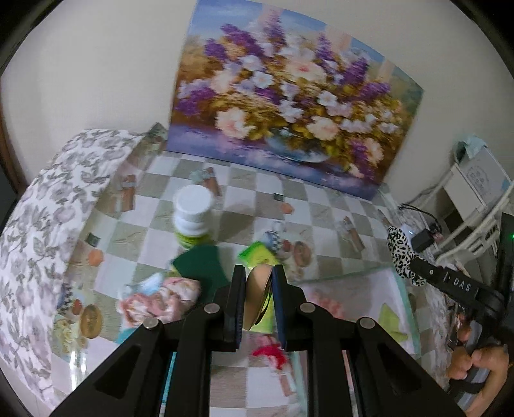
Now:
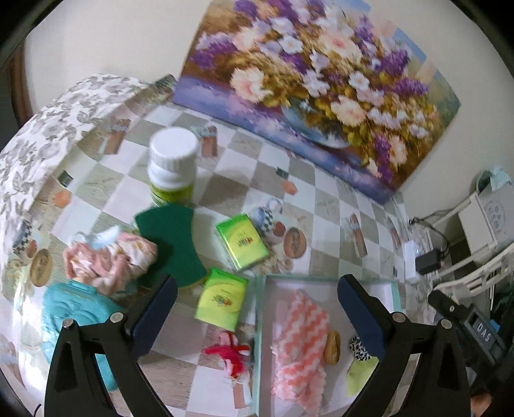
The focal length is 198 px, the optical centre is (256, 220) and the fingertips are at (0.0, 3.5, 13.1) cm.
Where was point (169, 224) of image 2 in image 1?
[201, 263]
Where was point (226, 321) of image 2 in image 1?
[264, 326]
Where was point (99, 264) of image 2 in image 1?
[155, 306]
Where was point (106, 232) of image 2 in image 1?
[148, 280]
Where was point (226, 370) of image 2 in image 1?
[272, 364]
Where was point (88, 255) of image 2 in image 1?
[145, 301]
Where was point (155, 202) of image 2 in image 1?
[183, 247]
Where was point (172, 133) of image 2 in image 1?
[191, 191]
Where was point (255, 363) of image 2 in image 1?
[291, 356]
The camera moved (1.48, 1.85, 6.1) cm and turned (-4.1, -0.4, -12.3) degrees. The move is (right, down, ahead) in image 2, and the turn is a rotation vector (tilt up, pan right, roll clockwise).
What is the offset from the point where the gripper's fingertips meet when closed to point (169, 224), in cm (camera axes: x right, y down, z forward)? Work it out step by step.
In image 1: (201, 263)
Lens distortion: too large to triangulate
Estimated depth ≈ 20.7 cm
Right of the camera ≈ -9.8 cm
Down from the camera ≈ 0.5 cm
Offset = (right, down, depth) - fingertips = (-9.8, 0.5, 20.7) - (0.0, 3.5, 13.1) = (-9.8, -3.0, 7.6) cm
Between the fingers? no
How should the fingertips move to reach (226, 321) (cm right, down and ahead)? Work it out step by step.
In image 1: (264, 326)
Lens distortion: large, but it mostly cancels out here
Without the rotation = (264, 326) rotated by (4.1, 0.4, 12.3) degrees = (245, 308)
Parallax in x = 245 - 226 = 19 px
Pixels from centre = 245 - 256 = -11 px
Depth = (focal length · move right - pixels from centre · move ahead) / parallax = (198 · 1.48 - (-11) · 6.1) / 19 = (293.04 - (-67.1)) / 19 = 360.14 / 19 = 19.0 cm
Right of the camera ≈ -3.1 cm
Down from the camera ≈ 10.9 cm
Offset = (right, down, depth) - fingertips = (-3.1, 10.9, 19.0) - (0.0, 3.5, 13.1) = (-3.1, 7.4, 5.9) cm
Between the fingers? no
